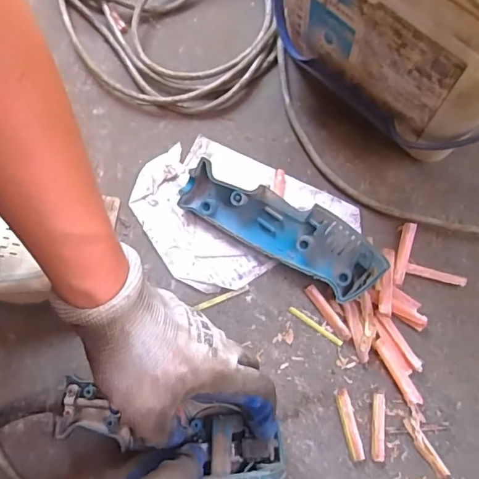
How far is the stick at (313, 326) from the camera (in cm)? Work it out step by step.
Opposite edges: (289, 307), (342, 344)
True size ≈ 5.5 cm
Size in pixels = √((342 - 289)² + (344 - 307)²) = 65 px
Focal length ≈ 460 px
Distance = focal length · true size / size in pixels = 460 · 5.5 / 65 = 38.9 cm
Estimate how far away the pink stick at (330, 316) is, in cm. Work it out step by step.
Opposite edges: (307, 286), (349, 340)
True size ≈ 5.8 cm
Size in pixels = √((349 - 307)² + (340 - 286)²) = 68 px
Distance = focal length · true size / size in pixels = 460 · 5.8 / 68 = 39.2 cm
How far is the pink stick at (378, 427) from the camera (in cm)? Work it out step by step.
Opposite edges: (378, 392), (378, 462)
True size ≈ 5.5 cm
Size in pixels = 462 - 392 = 70 px
Distance = focal length · true size / size in pixels = 460 · 5.5 / 70 = 36.1 cm
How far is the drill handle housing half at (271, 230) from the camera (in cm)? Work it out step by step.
Opposite edges: (191, 170), (377, 280)
True size ≈ 18.6 cm
Size in pixels = √((377 - 191)² + (280 - 170)²) = 216 px
Distance = focal length · true size / size in pixels = 460 · 18.6 / 216 = 39.6 cm
